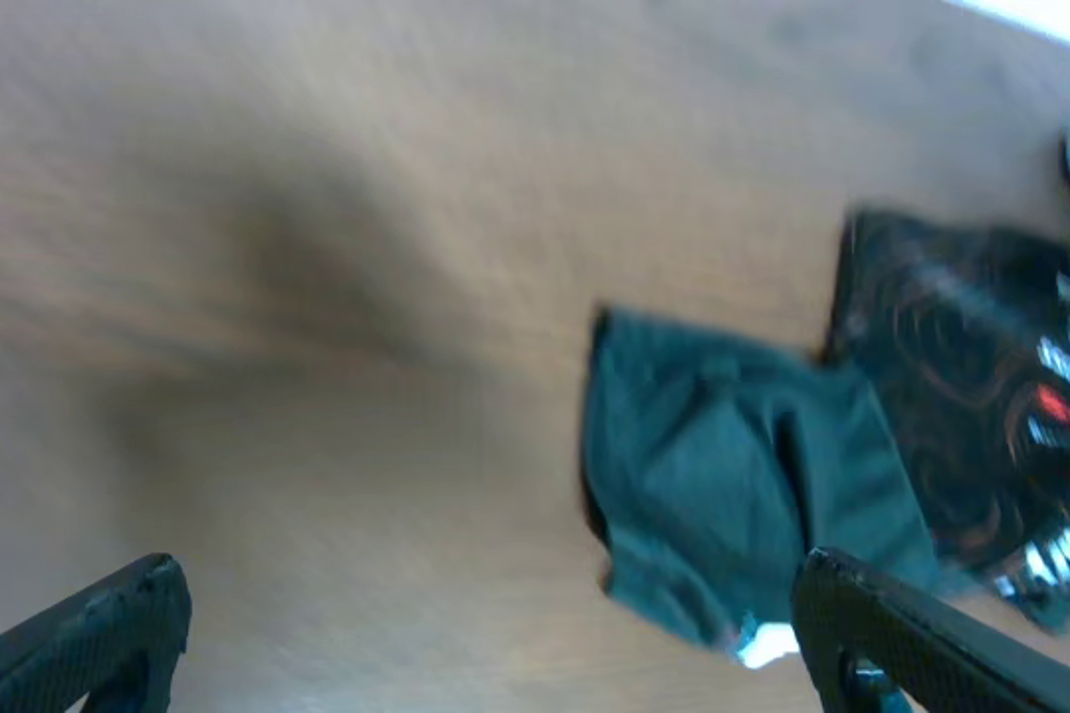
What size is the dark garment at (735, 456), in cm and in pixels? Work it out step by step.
True size ~ 13.2 cm
Opposite edges: (696, 329), (786, 620)
Size in pixels = sqrt((786 - 696)**2 + (620 - 329)**2) = 305 px
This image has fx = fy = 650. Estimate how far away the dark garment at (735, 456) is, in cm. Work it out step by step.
Depth = focal length * true size / size in pixels = 650 * 13.2 / 305 = 28.1 cm
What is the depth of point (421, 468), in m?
0.23
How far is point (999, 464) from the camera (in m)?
0.35
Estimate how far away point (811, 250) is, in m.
0.35
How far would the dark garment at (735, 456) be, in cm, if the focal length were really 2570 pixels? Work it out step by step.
Depth = focal length * true size / size in pixels = 2570 * 13.2 / 305 = 111.2 cm
